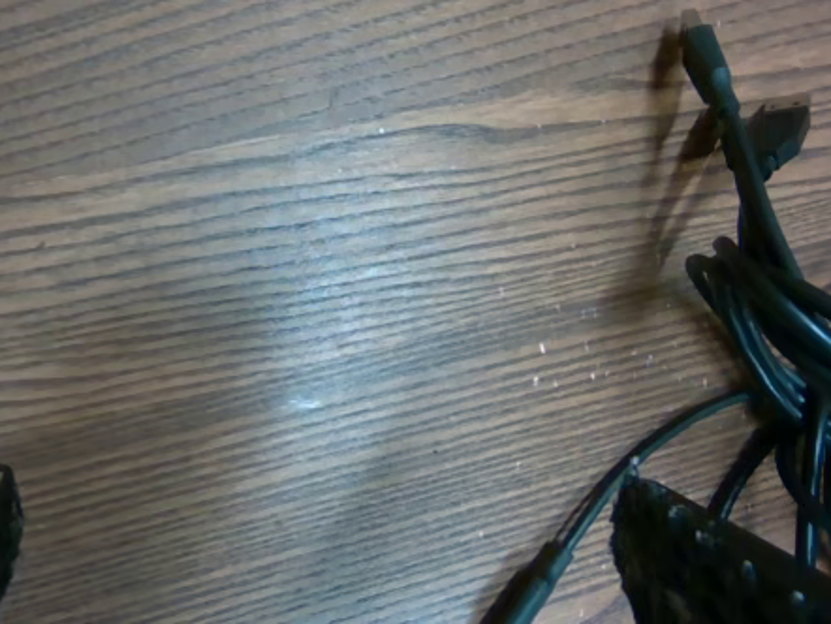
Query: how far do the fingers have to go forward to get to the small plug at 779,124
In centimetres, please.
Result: Approximately 13.4 cm.
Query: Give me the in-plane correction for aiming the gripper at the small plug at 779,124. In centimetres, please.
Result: 15.1 cm right and 3.2 cm up.
